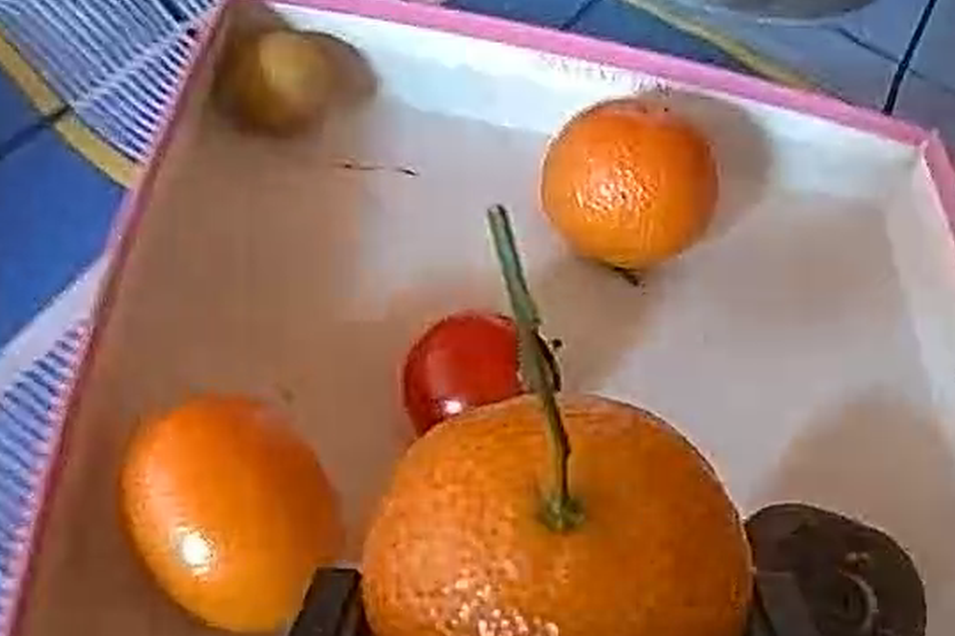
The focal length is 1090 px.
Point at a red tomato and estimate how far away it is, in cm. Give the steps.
Location: (465, 362)
Edges: (400, 388), (515, 342)
Span in pixels = √((515 − 400)² + (388 − 342)²) = 124 px
True span ≈ 2.3 cm
Depth = focal length × true span ÷ span in pixels = 1090 × 2.3 ÷ 124 = 20.2 cm
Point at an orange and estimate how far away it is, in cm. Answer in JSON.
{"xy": [227, 505], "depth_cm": 16.0}
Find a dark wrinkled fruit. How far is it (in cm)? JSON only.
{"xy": [858, 578], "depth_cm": 18.8}
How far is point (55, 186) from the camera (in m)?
0.225
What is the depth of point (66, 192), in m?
0.226
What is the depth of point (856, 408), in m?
0.247
